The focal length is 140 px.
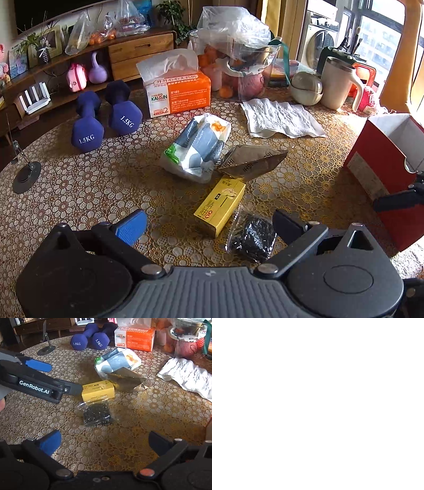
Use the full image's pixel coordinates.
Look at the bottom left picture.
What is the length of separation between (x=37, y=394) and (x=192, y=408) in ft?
0.995

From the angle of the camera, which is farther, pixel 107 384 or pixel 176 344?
pixel 176 344

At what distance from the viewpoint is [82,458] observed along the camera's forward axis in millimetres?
237

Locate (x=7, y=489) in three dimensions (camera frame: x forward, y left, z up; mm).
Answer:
(38, 38, -34)

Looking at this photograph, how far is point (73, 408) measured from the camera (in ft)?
1.032

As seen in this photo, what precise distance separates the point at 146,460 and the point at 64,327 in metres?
1.918

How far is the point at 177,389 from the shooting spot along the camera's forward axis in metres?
0.323

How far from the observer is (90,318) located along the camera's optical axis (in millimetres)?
1632

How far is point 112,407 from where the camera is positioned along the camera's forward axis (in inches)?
12.00

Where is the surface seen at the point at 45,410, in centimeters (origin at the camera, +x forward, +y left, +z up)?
(31.9, 14.4, -1.6)

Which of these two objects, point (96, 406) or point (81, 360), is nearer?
point (96, 406)

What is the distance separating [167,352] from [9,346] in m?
2.732

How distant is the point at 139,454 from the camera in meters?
0.231

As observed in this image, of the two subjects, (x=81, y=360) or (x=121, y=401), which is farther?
(x=81, y=360)

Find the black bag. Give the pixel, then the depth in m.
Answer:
(96, 412), 0.281 m

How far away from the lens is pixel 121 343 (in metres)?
0.454

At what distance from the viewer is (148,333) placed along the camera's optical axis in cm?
39.6

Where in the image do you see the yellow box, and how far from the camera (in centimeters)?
(98, 390), 29.8 centimeters

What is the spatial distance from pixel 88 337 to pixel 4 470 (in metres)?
0.537
